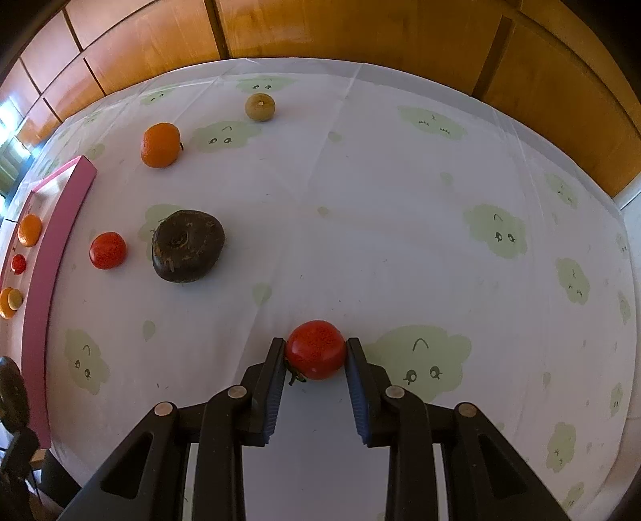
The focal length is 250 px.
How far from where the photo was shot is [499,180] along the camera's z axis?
0.510ft

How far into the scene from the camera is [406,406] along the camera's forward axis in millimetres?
70

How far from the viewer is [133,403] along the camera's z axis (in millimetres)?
109

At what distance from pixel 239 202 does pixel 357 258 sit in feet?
0.27

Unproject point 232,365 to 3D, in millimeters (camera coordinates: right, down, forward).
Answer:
(-44, 45, 119)

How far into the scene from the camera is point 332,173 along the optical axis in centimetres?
15.5

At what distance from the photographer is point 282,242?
0.14 meters

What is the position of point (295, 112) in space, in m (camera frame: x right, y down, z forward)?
(-0.018, -0.145, 0.178)

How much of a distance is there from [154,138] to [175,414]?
0.19 m

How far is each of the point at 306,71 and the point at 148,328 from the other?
292 millimetres

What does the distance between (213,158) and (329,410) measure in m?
0.19

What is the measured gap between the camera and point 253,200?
15.0cm

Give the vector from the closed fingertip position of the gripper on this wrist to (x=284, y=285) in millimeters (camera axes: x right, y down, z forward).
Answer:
(-18, -33, 3)

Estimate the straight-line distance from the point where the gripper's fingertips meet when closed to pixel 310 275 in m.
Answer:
0.04

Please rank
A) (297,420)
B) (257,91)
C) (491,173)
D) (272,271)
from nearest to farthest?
(297,420), (272,271), (491,173), (257,91)

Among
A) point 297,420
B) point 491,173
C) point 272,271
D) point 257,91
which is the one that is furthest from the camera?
point 257,91

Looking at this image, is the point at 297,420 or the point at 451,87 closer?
the point at 297,420

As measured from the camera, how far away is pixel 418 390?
11.3 cm

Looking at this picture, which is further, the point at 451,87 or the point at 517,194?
the point at 451,87

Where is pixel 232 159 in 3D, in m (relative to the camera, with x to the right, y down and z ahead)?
(-0.062, -0.091, 0.163)

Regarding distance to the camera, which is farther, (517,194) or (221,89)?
(221,89)

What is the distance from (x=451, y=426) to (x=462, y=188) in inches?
6.34

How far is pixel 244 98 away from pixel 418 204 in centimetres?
19.6

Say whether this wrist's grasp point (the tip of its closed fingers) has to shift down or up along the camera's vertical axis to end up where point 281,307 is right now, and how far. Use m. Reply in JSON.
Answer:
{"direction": "up", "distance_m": 0.022}

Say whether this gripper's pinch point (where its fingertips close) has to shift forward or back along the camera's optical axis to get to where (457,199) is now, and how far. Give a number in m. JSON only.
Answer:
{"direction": "forward", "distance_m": 0.019}

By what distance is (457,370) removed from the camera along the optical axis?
115 mm

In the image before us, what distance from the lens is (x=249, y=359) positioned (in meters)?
0.12
